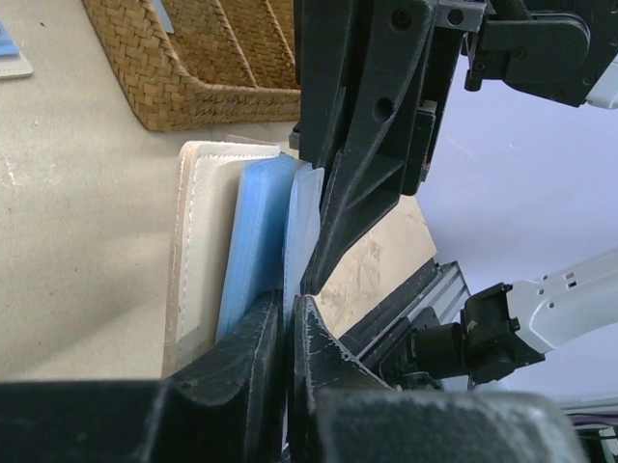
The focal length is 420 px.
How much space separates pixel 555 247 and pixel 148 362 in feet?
2.172

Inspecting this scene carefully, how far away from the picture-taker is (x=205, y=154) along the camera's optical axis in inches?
4.29

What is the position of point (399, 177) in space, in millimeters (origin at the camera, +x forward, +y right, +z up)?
(211, 46, 27)

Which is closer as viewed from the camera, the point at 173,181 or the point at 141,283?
the point at 141,283

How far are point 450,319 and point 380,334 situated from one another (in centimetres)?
22.6

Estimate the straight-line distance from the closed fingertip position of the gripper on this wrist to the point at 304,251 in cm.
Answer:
1.9

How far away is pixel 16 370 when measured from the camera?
21.0 centimetres

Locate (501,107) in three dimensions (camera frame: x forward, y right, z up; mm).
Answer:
(682, 318, 204)

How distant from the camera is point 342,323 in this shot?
17.59 inches

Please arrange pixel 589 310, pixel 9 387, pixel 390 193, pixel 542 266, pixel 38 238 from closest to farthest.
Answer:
pixel 9 387 → pixel 390 193 → pixel 38 238 → pixel 589 310 → pixel 542 266

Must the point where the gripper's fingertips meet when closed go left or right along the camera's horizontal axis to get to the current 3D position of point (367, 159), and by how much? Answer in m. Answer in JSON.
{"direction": "right", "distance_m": 0.031}

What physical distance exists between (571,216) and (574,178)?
0.197 ft

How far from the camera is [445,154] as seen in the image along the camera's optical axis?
744mm

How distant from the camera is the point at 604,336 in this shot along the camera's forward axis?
66.5cm

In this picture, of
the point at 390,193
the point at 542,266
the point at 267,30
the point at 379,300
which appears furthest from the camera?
the point at 542,266

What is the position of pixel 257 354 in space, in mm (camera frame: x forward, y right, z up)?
(88, -11, -26)

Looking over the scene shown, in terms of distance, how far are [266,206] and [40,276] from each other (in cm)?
18.4

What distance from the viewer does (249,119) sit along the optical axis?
40.0cm

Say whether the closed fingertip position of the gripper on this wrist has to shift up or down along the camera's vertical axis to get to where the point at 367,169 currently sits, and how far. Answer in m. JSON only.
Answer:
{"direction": "up", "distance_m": 0.054}

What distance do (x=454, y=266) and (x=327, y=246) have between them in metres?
0.651

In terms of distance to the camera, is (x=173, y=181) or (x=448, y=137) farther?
(x=448, y=137)

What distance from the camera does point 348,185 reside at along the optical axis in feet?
0.565

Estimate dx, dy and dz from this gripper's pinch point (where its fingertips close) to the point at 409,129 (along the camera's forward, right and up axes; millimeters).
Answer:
(44, 54, 72)

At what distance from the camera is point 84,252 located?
257mm

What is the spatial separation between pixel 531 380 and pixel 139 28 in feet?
2.624

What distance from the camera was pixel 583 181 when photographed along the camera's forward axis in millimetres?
642

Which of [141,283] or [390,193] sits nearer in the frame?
[390,193]
